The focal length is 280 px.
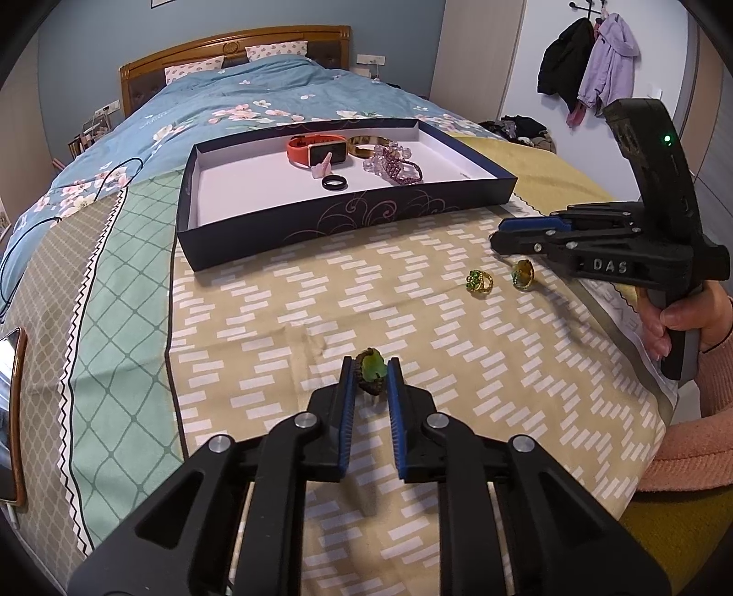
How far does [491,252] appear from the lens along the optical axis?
0.20m

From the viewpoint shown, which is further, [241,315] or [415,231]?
[415,231]

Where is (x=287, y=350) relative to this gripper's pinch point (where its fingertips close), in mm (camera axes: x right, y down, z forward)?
(-40, -8, 3)

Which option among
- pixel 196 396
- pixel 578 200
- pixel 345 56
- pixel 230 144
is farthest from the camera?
pixel 345 56

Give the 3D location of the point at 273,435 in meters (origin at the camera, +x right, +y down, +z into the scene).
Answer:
(-0.027, 0.040, 0.070)

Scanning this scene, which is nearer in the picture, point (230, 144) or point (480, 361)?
point (480, 361)

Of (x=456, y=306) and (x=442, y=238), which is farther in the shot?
(x=442, y=238)

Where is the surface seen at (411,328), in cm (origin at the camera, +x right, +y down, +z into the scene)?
(2.2, 1.7, 15.1)

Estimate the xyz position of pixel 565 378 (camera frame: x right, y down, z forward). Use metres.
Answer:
(0.118, 0.050, 0.135)

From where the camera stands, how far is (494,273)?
188 mm

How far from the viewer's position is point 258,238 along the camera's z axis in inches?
6.61

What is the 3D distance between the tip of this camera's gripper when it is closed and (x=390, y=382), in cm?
2.7

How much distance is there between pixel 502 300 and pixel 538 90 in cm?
188.5

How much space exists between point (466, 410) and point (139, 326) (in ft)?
0.61

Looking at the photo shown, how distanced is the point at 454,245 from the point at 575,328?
112mm

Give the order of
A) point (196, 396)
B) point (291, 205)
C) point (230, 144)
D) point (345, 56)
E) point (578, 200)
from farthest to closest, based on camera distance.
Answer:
point (345, 56) > point (578, 200) > point (230, 144) > point (291, 205) > point (196, 396)

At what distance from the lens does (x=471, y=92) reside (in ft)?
5.73

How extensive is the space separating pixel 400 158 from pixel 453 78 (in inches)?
96.46

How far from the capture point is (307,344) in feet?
0.45

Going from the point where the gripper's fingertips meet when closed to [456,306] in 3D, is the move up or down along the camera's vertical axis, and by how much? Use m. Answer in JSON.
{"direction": "up", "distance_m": 0.028}

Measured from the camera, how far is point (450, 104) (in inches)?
79.57

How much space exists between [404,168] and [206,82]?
1817 millimetres

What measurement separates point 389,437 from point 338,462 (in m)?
0.05

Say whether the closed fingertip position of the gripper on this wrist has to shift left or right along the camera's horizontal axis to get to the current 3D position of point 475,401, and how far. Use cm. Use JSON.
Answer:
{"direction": "right", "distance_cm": 5.3}

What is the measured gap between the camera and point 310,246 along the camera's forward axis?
0.609ft

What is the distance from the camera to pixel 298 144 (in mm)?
283

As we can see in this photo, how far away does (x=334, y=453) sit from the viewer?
0.224 feet
